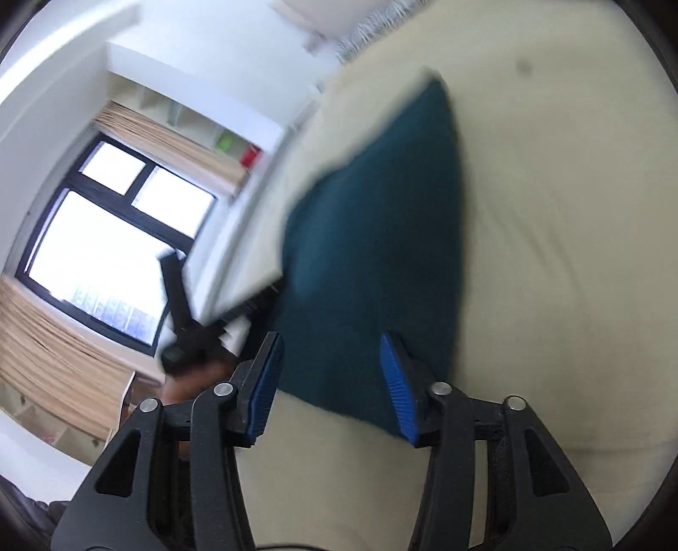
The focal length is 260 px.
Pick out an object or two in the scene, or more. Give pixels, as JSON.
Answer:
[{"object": "window", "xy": [106, 237]}]

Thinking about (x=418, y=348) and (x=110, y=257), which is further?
(x=110, y=257)

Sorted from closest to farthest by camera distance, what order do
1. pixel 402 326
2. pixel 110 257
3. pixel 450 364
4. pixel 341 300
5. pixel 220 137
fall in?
pixel 450 364
pixel 402 326
pixel 341 300
pixel 110 257
pixel 220 137

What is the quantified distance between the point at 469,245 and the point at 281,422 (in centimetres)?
19.4

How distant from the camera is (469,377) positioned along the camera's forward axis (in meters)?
0.101

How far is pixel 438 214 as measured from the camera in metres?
0.152

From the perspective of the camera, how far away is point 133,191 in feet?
6.376

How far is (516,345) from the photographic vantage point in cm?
8.9

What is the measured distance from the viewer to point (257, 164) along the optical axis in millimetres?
2048

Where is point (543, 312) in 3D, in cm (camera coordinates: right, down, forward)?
(9.1, 1.7, 8.4)

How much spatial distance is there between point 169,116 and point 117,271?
1.560 m

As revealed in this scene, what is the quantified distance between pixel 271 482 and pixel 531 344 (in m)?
0.210

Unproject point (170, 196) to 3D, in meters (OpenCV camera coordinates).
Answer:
(-1.637, -0.778, 2.194)

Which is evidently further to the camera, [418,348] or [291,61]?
[291,61]

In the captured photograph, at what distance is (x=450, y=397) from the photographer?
0.067 metres

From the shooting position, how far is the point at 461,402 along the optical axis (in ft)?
0.211

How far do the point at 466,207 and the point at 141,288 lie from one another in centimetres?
259.2

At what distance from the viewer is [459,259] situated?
0.135 metres
